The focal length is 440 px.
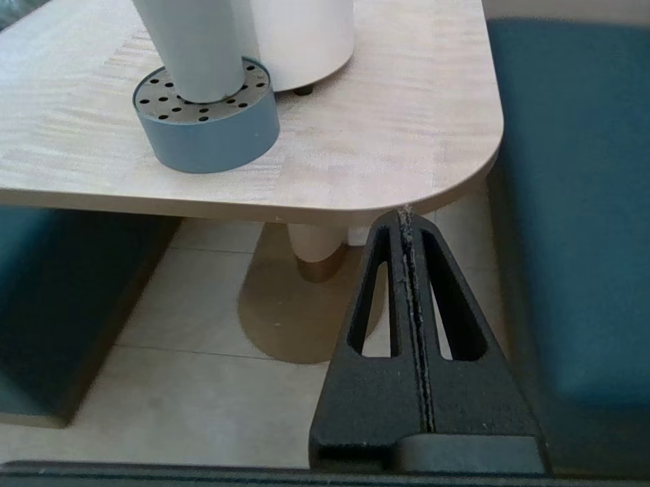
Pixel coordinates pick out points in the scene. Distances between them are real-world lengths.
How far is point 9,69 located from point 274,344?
755 mm

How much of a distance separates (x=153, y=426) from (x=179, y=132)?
84.9 cm

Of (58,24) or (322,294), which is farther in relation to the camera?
(322,294)

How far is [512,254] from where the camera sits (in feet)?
2.605

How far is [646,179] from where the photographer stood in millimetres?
744

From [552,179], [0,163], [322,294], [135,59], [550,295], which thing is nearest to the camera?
[0,163]

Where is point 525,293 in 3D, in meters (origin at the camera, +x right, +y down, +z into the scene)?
(0.325, 0.081, 0.684)

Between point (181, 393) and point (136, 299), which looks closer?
point (181, 393)

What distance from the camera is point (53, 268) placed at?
871 millimetres

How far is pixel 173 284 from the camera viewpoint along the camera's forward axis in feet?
4.140

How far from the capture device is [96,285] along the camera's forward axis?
39.92 inches

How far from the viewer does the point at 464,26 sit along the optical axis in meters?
0.539

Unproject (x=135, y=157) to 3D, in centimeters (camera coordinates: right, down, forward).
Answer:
(-17.3, -7.9, 41.7)

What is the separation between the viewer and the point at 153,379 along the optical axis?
1.075 metres

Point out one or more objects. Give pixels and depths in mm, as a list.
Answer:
- tray [206,122]: 360 mm

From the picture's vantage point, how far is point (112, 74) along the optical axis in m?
0.532

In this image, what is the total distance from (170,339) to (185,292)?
14.6cm

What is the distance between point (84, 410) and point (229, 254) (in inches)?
20.37
